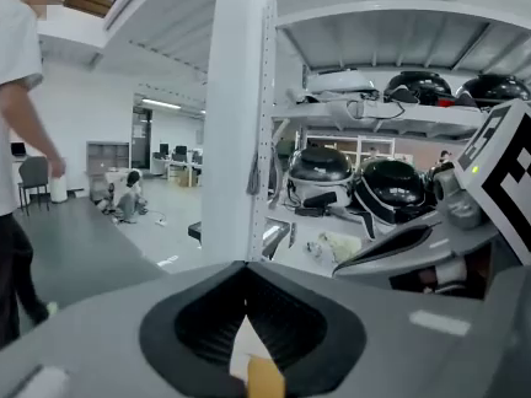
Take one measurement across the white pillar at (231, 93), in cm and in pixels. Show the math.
True size ≈ 22.4 cm
Edge pixels: (208, 91), (259, 96)
Size in pixels = √((259 - 208)² + (96 - 91)²) = 51 px
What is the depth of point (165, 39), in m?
2.269
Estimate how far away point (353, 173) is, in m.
0.752
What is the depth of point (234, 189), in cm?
76.4
